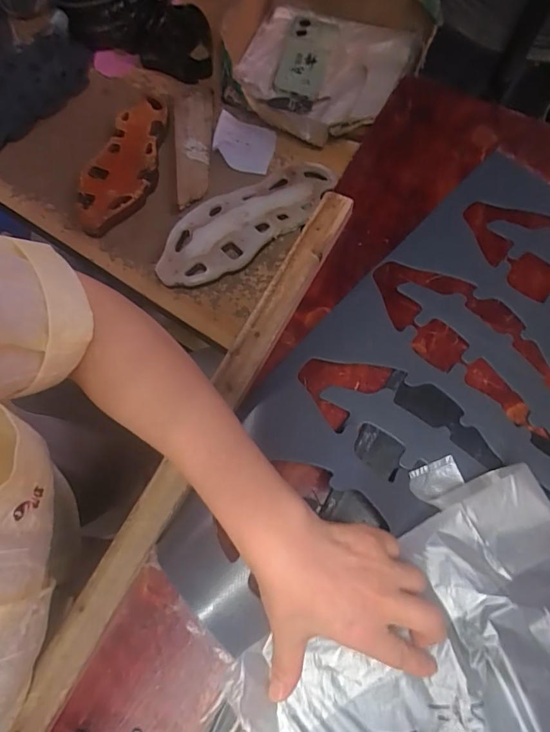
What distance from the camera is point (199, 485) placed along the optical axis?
27.8 centimetres

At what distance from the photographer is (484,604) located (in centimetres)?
32.3

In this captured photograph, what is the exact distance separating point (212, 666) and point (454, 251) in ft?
1.483

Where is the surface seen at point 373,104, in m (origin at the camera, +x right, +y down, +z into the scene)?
(0.156, -0.413, 0.700)

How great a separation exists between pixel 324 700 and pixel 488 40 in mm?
1084

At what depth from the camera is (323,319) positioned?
1.499 ft

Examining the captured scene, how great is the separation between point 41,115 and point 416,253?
0.664 metres

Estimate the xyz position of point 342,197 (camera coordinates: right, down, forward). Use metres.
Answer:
(0.071, -0.179, 0.471)

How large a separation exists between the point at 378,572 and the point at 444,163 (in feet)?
1.433

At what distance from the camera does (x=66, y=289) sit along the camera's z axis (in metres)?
0.270

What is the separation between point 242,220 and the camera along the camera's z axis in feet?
2.127

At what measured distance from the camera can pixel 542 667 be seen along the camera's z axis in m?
0.306

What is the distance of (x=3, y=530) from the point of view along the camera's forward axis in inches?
9.73

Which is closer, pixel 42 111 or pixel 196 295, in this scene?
pixel 196 295

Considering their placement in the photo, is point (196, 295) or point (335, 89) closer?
point (196, 295)

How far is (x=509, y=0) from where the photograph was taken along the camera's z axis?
0.839 m

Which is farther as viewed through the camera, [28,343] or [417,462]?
[417,462]

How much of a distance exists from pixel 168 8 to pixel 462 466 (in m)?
0.901

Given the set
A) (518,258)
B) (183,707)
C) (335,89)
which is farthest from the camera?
(335,89)

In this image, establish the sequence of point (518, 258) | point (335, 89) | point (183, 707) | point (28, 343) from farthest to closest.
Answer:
point (335, 89), point (518, 258), point (183, 707), point (28, 343)

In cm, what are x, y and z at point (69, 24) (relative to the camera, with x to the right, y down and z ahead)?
(-35.4, -59.1, 76.6)

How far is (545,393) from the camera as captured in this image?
1.390ft

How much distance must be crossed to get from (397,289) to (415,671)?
33.3 centimetres
